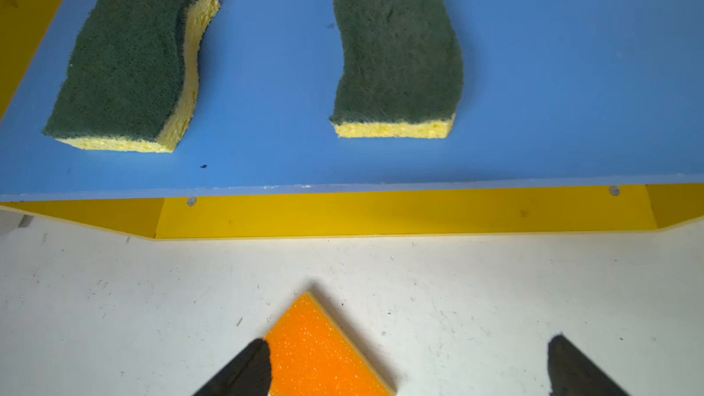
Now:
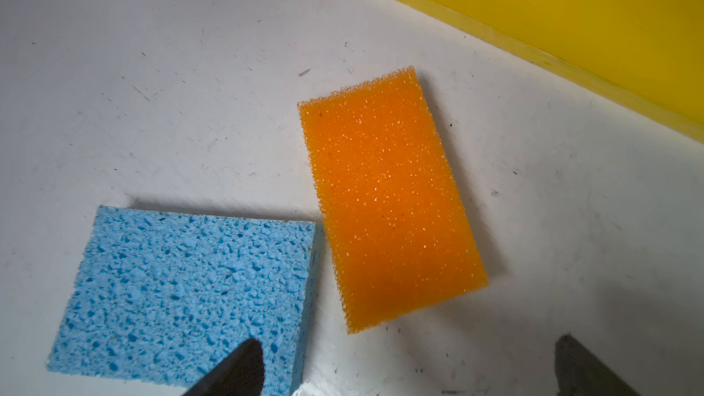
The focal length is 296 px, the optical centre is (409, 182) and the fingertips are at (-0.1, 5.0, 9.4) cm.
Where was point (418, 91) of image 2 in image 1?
[312, 304]
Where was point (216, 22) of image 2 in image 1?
[165, 319]
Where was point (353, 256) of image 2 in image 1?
out of view
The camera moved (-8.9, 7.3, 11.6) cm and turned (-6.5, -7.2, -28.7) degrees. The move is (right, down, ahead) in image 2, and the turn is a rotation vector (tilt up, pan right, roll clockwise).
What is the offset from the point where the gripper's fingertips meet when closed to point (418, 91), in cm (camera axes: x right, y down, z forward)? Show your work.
In image 1: (312, 304)
Lens distortion: small, but non-square pixels can throw off triangulation
Depth: about 16.2 cm
Right of the camera: about 0.5 cm
Down from the camera: about -4.6 cm
From the fingertips = (right, down, depth) - fingertips = (0.5, -4.6, 16.2) - (-0.1, 5.0, 9.4) = (0.6, -9.6, 6.8) cm
Between the fingers? no
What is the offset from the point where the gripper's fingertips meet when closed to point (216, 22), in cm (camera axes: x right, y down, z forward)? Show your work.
In image 1: (165, 319)
Lens distortion: small, but non-square pixels can throw off triangulation
Depth: about 20.1 cm
Right of the camera: about -13.1 cm
Down from the camera: about -10.2 cm
From the fingertips = (right, down, depth) - fingertips = (-13.1, -10.2, 20.1) - (-0.1, 5.0, 9.4) = (-13.0, -15.2, 10.7) cm
Between the fingers? no
